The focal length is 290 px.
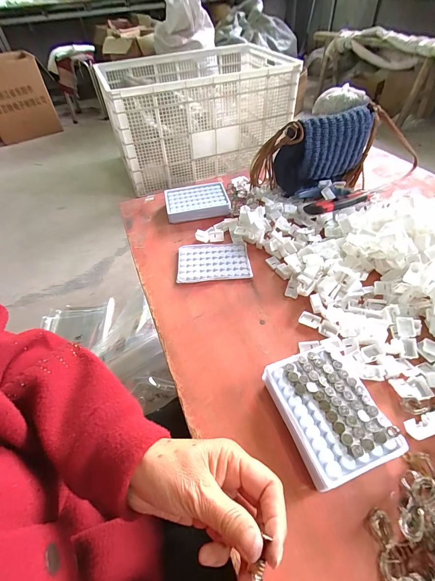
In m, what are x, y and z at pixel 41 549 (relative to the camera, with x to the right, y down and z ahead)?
(-0.123, 0.181, 0.203)

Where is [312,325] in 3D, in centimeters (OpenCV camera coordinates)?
(13.5, 5.0, 41.5)

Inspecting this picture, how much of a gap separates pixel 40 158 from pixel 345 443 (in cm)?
247.7

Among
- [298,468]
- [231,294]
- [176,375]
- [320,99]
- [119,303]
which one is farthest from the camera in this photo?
[320,99]

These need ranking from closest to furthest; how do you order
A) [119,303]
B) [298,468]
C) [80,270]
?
[298,468]
[119,303]
[80,270]

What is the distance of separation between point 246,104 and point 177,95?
46.9cm

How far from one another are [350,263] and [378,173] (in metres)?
0.404

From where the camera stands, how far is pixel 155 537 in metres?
0.311

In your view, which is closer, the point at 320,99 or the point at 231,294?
the point at 231,294

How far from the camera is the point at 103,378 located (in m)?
0.271

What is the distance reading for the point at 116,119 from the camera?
142.0 cm

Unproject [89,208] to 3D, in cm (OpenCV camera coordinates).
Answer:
(-73.4, -46.7, 166.1)

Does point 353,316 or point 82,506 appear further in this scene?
point 353,316

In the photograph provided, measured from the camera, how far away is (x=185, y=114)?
1.560 m

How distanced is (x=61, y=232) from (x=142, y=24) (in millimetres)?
1837

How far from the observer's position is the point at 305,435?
29.7cm

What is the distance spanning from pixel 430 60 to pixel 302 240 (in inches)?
86.12

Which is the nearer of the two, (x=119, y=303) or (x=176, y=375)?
(x=176, y=375)

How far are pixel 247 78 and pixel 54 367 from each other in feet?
5.681

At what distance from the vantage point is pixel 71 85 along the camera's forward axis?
7.077 feet

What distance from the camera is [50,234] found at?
4.840ft

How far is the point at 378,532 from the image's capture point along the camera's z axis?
0.260 metres

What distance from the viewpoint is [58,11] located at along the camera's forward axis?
1.922 m
